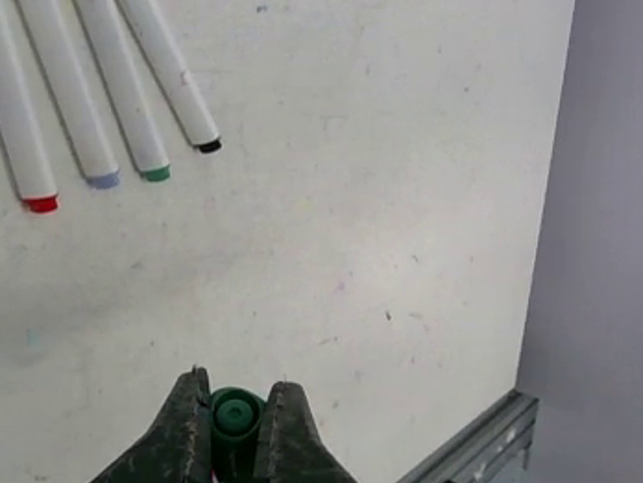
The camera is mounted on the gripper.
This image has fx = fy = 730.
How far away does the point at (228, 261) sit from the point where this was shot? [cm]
35 centimeters
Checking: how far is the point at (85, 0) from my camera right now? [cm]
26 centimeters
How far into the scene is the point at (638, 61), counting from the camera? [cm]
68 centimeters
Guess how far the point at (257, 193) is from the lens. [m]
0.36 meters
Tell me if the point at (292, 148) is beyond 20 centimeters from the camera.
yes
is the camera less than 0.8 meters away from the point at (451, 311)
yes
